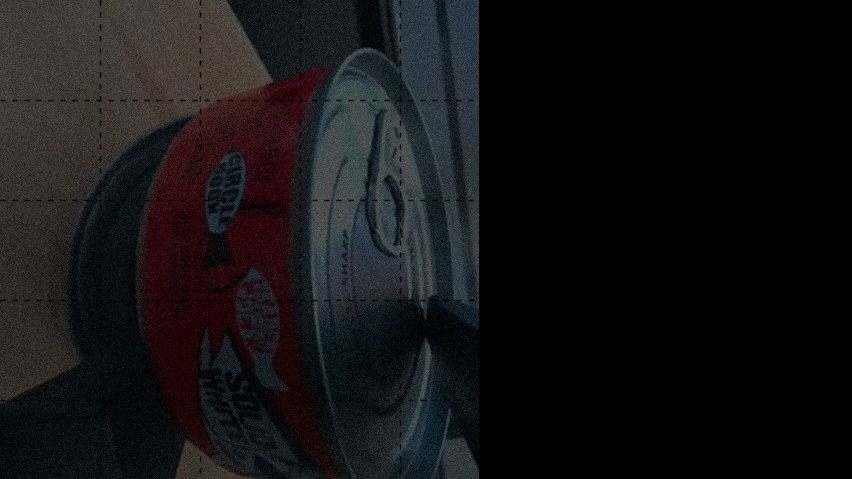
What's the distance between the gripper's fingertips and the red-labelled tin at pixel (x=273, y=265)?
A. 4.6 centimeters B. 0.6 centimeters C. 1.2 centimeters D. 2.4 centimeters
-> A
